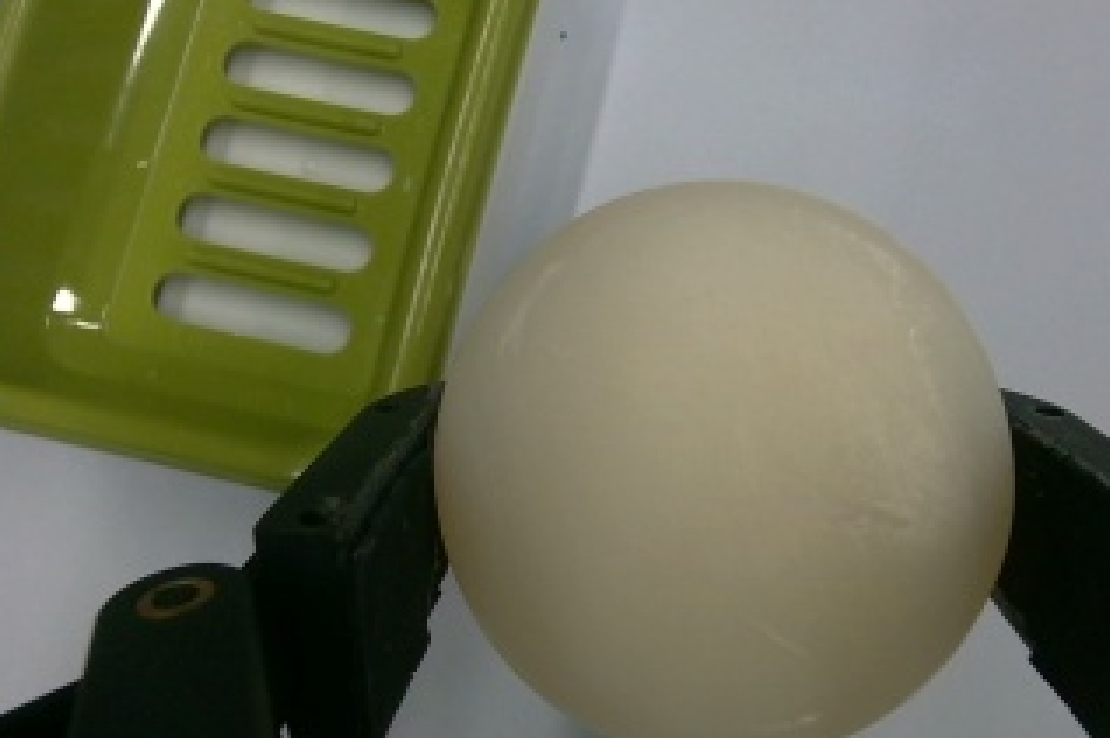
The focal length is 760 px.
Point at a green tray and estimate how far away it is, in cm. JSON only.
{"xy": [183, 281], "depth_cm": 16.0}
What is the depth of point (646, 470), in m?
0.076
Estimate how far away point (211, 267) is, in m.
0.160
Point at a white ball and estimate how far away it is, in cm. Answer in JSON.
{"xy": [726, 445], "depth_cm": 7.5}
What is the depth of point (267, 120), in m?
0.163
